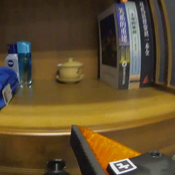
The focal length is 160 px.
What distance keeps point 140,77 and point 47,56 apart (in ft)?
1.062

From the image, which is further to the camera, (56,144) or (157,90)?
(157,90)

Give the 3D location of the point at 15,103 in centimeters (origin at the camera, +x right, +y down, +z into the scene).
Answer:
(-13.8, 3.9, 28.2)

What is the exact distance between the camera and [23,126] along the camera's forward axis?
20.0 cm

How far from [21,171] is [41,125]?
102 mm

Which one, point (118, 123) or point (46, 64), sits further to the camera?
point (46, 64)

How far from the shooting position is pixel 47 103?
0.297 metres

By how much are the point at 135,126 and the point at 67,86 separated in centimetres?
26.2

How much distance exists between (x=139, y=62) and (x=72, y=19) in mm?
299

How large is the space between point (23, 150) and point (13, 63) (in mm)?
334

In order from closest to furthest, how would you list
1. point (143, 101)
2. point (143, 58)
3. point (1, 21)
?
point (143, 101)
point (143, 58)
point (1, 21)

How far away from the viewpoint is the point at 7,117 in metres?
0.219

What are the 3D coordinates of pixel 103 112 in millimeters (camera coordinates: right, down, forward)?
(29, 48, 264)

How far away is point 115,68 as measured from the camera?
0.422 m

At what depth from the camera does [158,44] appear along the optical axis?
38.0cm

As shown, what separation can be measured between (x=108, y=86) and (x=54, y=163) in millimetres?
284

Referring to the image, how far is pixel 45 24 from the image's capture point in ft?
1.639

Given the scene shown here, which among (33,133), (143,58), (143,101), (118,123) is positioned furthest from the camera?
(143,58)

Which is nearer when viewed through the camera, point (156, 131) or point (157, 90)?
point (156, 131)

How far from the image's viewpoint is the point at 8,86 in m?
0.289

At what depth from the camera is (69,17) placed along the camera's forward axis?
1.683ft

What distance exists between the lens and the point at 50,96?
1.115 feet

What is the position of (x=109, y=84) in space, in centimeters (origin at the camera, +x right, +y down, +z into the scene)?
(6.7, -0.7, 46.2)
